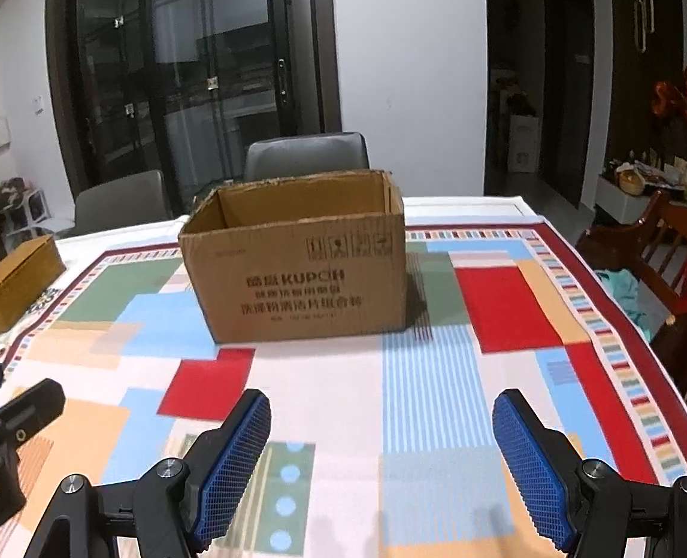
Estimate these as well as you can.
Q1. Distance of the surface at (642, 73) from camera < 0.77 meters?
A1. nope

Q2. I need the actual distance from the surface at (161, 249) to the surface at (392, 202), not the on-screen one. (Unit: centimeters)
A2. roughly 52.6 centimeters

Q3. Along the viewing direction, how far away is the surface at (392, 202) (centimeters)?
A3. roughly 41.9 centimeters

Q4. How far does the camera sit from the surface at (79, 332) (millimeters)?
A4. roughly 480 millimeters

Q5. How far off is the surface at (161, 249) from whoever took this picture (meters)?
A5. roughly 0.708 meters

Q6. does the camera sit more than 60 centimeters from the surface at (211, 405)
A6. nope

